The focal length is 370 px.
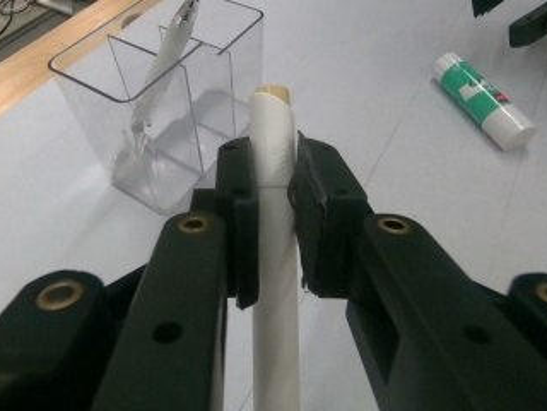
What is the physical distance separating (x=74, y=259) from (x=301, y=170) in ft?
0.643

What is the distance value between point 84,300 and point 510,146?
319 millimetres

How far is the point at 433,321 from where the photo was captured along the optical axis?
56mm

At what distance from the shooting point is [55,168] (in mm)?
274

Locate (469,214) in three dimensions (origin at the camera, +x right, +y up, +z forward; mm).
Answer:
(133, -6, 263)

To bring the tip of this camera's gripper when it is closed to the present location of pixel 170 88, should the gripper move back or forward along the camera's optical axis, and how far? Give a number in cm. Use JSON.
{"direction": "forward", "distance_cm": 8.5}

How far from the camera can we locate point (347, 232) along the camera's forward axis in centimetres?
8.5

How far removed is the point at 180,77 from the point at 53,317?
16.5 cm

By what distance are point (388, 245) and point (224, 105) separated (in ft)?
0.666

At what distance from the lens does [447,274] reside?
0.066 m

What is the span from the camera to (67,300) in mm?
59

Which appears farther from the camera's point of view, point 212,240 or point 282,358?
point 282,358

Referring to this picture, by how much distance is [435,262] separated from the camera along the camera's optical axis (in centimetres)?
6.9

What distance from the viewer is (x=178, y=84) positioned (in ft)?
0.646

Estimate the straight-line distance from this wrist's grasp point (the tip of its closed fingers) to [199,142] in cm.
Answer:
15.1

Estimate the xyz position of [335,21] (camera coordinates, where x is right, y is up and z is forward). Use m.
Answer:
(0.066, 0.195, 0.398)

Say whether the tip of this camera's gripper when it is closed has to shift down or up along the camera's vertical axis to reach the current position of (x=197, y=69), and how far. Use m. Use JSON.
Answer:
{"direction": "up", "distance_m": 0.072}

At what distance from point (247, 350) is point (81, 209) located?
5.97 inches

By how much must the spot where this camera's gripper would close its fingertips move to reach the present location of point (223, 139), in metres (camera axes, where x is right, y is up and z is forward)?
(-0.035, 0.044, 0.166)

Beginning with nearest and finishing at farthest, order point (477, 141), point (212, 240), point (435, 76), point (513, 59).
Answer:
point (212, 240) → point (477, 141) → point (435, 76) → point (513, 59)

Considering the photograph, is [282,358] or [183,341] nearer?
[183,341]

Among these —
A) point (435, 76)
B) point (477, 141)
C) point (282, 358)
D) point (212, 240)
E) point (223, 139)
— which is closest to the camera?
point (212, 240)

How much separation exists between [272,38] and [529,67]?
9.54 inches

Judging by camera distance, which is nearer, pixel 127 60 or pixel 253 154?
pixel 253 154

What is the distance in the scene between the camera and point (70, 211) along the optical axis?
253 mm

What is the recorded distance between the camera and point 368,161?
0.942 feet

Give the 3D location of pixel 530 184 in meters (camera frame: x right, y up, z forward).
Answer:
(0.186, 0.016, 0.280)
